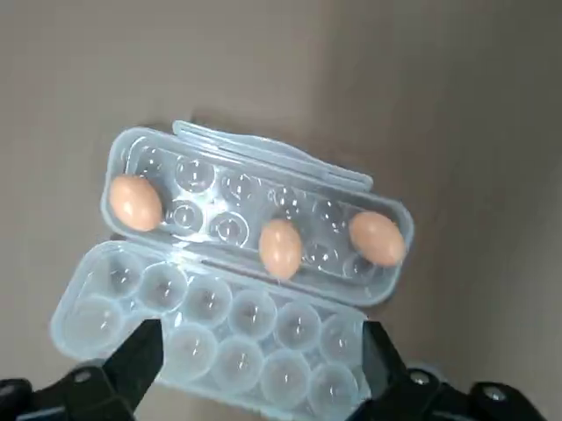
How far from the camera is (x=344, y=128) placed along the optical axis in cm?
33.0

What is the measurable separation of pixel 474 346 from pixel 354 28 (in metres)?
0.347

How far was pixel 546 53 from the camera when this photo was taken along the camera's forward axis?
30.9 centimetres

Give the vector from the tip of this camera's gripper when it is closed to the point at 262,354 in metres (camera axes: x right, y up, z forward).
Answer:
(-0.011, -0.090, 0.187)

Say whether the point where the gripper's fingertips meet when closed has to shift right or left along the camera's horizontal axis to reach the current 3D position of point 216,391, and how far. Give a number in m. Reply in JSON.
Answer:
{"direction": "left", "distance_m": 0.054}

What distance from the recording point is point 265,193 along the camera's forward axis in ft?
1.131

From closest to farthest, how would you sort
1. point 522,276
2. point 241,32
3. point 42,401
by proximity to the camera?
point 42,401
point 241,32
point 522,276

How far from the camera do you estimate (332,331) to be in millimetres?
354

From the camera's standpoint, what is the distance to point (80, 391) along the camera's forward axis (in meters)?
0.090

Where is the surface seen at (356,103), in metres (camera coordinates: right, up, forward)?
(0.071, 0.107, 0.325)

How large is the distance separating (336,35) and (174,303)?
1.004ft

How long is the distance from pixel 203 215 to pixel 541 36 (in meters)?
0.358

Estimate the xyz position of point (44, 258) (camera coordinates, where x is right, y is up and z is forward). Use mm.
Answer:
(-260, -47, 368)

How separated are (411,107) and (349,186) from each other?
0.095 meters

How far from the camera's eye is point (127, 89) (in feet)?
1.087

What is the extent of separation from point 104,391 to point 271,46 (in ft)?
1.018

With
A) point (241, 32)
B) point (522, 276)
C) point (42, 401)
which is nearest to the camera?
point (42, 401)

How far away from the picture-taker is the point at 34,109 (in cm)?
33.8

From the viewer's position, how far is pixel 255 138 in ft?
0.993

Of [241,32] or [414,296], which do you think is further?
[414,296]

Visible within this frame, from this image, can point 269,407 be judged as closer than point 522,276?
Yes

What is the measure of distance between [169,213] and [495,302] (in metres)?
0.353

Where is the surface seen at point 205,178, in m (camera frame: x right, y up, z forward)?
(-0.078, 0.037, 0.343)

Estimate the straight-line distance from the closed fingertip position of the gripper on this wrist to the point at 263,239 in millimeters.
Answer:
174

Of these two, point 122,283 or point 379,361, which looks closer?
point 379,361

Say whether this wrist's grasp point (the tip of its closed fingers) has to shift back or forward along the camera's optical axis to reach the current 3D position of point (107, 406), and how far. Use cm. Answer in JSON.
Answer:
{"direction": "back", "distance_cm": 7.9}

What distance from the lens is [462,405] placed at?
0.092 metres
